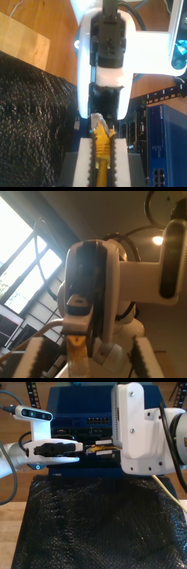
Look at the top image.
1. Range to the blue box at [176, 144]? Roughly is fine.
Looks like 54 cm.
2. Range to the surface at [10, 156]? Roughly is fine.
Looks like 50 cm.
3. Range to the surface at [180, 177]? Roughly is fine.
Looks like 52 cm.
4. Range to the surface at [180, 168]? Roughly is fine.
Looks like 52 cm.
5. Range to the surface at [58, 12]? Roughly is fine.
Looks like 192 cm.
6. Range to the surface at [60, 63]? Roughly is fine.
Looks like 183 cm.
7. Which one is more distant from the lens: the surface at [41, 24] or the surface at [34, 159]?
The surface at [41, 24] lies farther out.
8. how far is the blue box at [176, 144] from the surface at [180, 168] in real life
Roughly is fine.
About 5 cm, straight-line.
